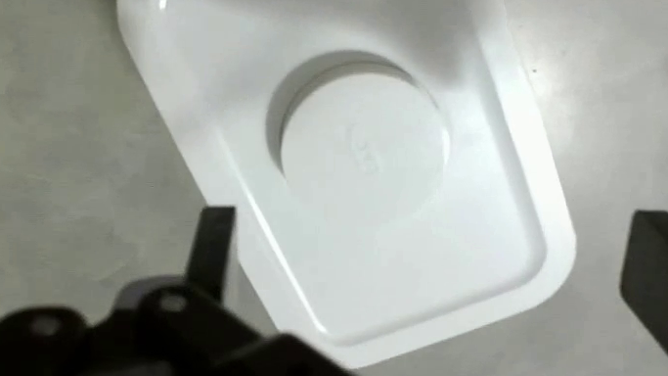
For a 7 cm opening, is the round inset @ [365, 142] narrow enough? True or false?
true
